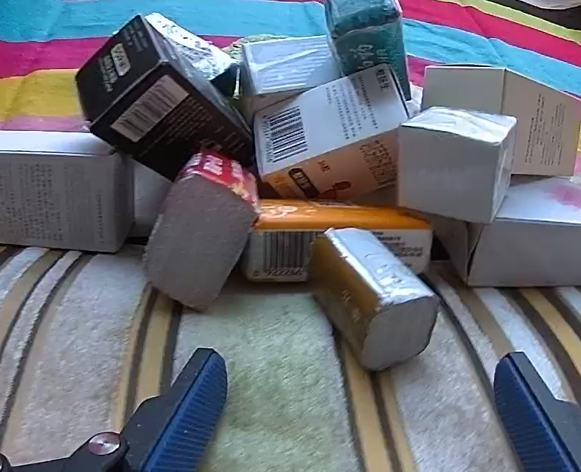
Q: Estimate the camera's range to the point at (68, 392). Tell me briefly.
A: Seen from the camera, the point at (68, 392) lies at a depth of 4.3 inches.
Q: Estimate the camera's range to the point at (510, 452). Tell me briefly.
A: Seen from the camera, the point at (510, 452) lies at a depth of 4.2 inches.
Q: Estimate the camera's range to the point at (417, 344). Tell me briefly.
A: Seen from the camera, the point at (417, 344) lies at a depth of 5.2 inches.
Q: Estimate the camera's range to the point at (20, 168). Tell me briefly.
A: Seen from the camera, the point at (20, 168) lies at a depth of 6.1 inches.
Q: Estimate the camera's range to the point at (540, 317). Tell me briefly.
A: Seen from the camera, the point at (540, 317) lies at a depth of 6.2 inches.
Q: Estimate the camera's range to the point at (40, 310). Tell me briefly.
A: Seen from the camera, the point at (40, 310) lies at a depth of 5.2 inches.
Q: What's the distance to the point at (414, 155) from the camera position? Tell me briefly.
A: The point at (414, 155) sits 6.4 inches from the camera.
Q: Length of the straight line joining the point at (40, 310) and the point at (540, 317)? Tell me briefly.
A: The distance from the point at (40, 310) to the point at (540, 317) is 7.4 inches.
